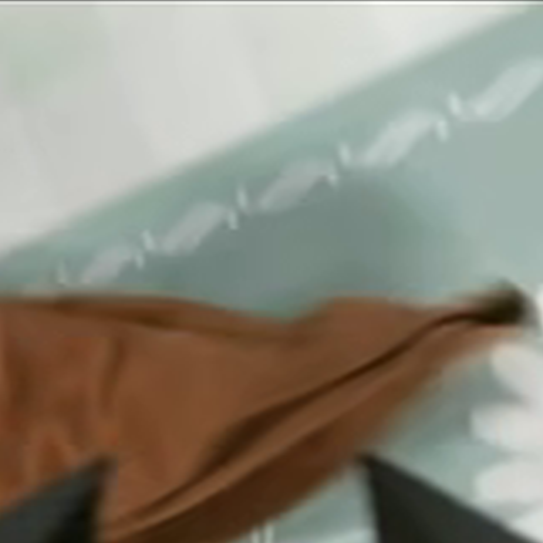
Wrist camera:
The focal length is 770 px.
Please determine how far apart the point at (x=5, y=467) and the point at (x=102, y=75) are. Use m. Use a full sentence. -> The straight-line distance between the point at (x=5, y=467) and the point at (x=102, y=75) is 0.156 m.
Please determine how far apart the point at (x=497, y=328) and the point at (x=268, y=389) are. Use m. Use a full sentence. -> The straight-line distance between the point at (x=497, y=328) and the point at (x=268, y=389) is 0.079 m.
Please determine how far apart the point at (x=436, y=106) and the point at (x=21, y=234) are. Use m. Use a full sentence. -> The straight-line distance between the point at (x=436, y=106) and the point at (x=21, y=234) is 0.153 m.
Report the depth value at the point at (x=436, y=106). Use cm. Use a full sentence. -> From where the picture was taken, the point at (x=436, y=106) is about 25.2 cm away.
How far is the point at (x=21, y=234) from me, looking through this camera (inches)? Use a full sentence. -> Looking through the camera, the point at (x=21, y=234) is about 11.2 in away.
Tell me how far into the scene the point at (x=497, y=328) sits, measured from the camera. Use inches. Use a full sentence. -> Looking through the camera, the point at (x=497, y=328) is about 10.1 in away.
